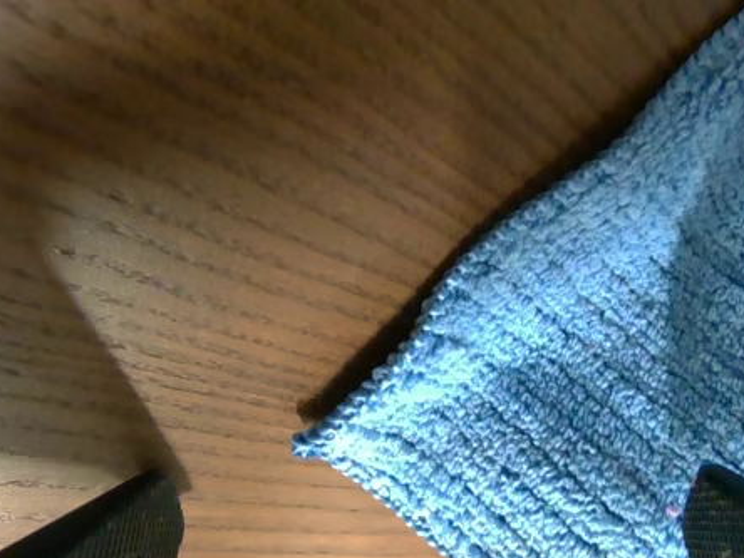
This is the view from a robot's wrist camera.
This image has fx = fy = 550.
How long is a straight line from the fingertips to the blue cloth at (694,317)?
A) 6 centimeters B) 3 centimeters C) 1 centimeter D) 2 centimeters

A) 6 centimeters

